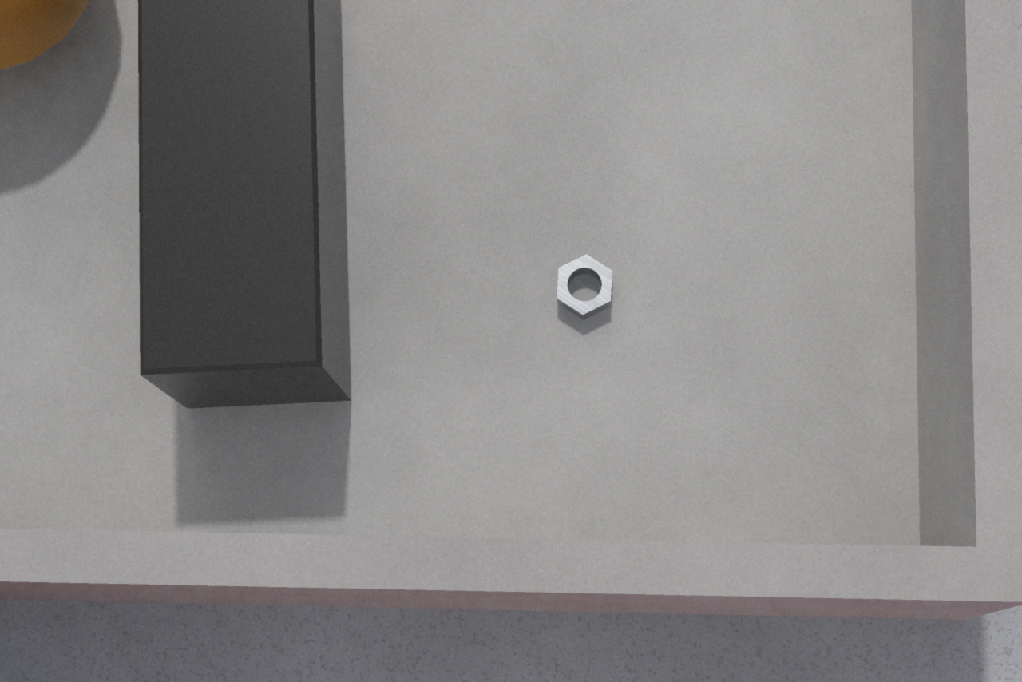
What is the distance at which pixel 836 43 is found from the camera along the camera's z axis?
482 mm

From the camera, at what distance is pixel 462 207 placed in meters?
0.48

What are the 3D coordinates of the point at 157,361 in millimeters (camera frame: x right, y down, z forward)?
(-76, 4, 425)

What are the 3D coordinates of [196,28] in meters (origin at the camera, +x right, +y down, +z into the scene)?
(-0.070, -0.070, 0.438)

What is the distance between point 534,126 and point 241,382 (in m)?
0.10

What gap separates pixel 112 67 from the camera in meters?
0.49

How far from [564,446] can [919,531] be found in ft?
0.28

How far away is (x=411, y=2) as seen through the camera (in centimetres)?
49.0

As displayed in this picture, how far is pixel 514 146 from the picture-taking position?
482 millimetres

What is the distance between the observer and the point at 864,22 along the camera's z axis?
483 mm

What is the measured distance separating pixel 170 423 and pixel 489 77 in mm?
115

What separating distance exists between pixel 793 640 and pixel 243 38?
0.19 meters

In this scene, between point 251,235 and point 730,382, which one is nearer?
point 251,235

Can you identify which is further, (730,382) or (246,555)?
(730,382)

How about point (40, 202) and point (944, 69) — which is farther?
point (40, 202)

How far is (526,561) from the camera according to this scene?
1.283 feet

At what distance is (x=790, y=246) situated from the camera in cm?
47.4
